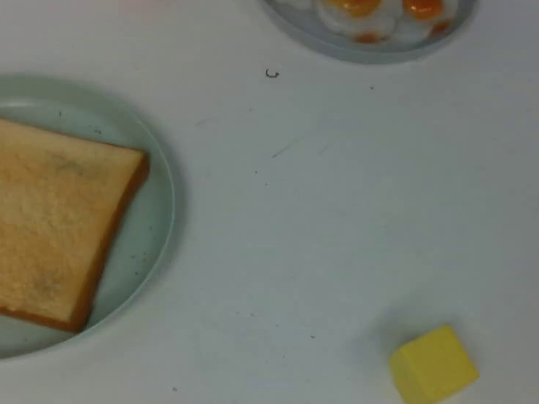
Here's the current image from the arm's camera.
grip width for the yellow cube:
4.5cm
depth to the plate:
40.6cm
